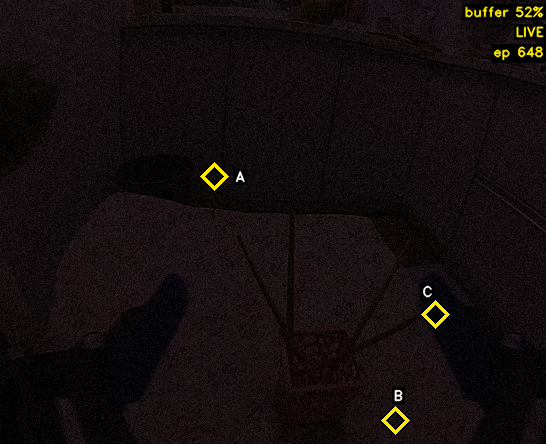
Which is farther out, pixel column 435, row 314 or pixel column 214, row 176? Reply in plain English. It's pixel column 214, row 176.
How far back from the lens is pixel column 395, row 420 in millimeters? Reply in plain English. It's about 294 millimetres away.
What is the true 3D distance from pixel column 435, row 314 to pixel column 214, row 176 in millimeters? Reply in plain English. Just about 1112 millimetres.
